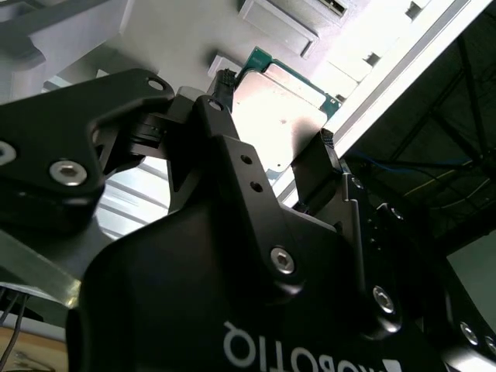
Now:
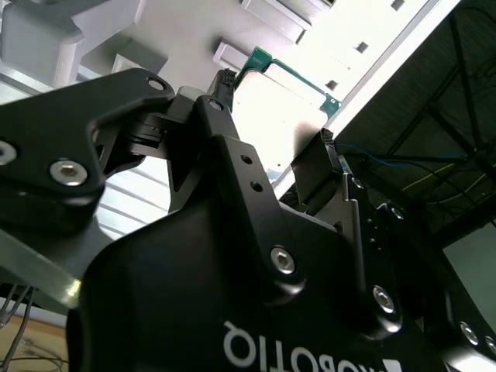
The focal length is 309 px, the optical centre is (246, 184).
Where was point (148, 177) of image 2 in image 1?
[139, 197]
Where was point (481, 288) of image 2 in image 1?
[486, 298]
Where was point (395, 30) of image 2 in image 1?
[411, 42]
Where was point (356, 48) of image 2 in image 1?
[366, 60]
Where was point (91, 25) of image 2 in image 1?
[60, 42]
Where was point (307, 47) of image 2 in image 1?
[312, 59]
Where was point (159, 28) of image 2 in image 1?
[147, 39]
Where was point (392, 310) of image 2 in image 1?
on the gripper
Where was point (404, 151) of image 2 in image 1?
[407, 156]
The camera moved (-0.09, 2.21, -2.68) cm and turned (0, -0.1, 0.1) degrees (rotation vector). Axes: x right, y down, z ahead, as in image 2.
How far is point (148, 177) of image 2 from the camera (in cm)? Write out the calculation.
Match in image 1: (139, 197)
Lens distortion: small
With the camera's turn undone = (139, 197) rotated by (0, 0.1, -0.1) degrees = (140, 197)
Shift in y = 197 - 177 = 20 px
Pixels from centre = 197 - 184 = 13 px
Depth = (focal length * move down - pixels from centre * move ahead) / shift = (309 * 2.21 - 13 * (-2.68)) / 20 = (682.89 - (-34.84)) / 20 = 717.73 / 20 = 35.9 cm
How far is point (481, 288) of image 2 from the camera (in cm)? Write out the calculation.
Match in image 1: (486, 298)
Lens distortion: too large to triangulate
Depth ≈ 109.6 cm
